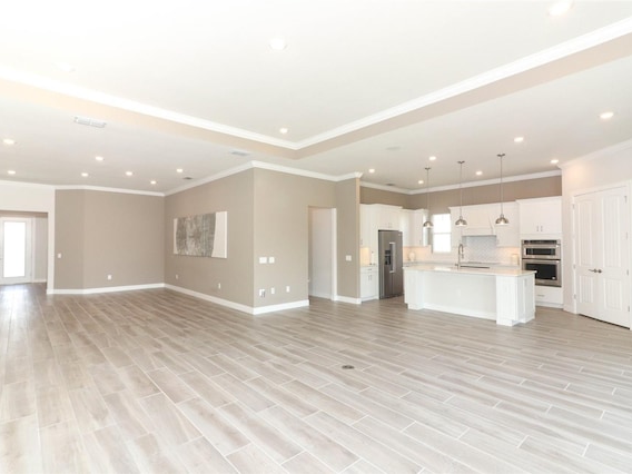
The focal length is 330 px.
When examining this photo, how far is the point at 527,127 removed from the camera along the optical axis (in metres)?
4.64

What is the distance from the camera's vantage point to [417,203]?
10.2 meters

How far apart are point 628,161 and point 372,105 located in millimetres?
4348

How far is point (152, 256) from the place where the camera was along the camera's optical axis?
414 inches

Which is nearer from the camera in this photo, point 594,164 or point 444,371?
point 444,371

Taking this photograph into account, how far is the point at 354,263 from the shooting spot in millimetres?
7728

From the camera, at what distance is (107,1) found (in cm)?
259

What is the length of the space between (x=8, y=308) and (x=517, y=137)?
34.0 feet

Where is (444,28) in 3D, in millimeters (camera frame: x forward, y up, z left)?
(2928, 1830, -1128)

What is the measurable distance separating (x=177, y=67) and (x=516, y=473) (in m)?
4.47

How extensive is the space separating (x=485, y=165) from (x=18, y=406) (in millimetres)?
7895

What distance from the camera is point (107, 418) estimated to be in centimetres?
269

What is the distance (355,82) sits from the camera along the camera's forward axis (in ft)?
12.8

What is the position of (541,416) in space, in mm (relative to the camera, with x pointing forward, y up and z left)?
(2677, -1444, -1811)

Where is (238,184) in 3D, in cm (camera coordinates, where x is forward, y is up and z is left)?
(714, 113, 165)

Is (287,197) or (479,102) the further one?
(287,197)

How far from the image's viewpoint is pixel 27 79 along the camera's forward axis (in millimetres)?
3800

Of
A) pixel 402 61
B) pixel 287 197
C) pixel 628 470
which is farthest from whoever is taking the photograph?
pixel 287 197

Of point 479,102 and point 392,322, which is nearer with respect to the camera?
point 479,102

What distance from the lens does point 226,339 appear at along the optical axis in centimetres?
491

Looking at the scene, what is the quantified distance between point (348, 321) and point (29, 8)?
18.2ft

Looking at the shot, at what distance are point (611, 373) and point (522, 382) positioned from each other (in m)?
1.10

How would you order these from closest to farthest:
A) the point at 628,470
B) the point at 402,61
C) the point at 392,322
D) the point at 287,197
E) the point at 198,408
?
the point at 628,470 → the point at 198,408 → the point at 402,61 → the point at 392,322 → the point at 287,197
